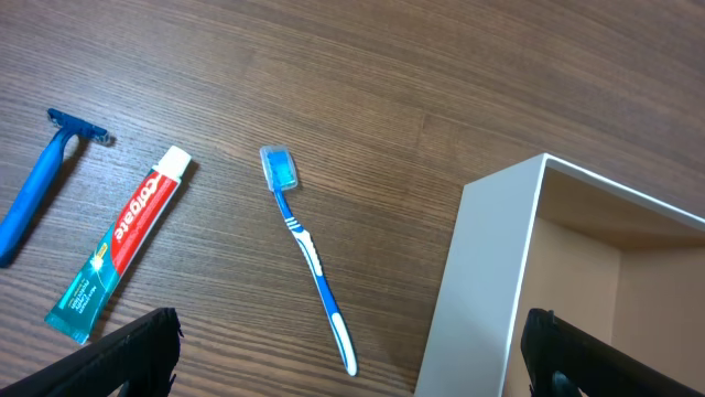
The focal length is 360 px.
### sideways + vertical offset from gripper axis to the blue razor located at (74,127)
[metres]
left: 0.200 m, then up: 0.007 m

### In image terms, is the blue toothbrush located at (278,163) left of the end effector?
yes

### whats the distance gripper tips -> the toothpaste tube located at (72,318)
[metres]
0.238 m

### tcp to the blue toothbrush located at (278,163) along the approach axis, how far
[metres]
0.196 m

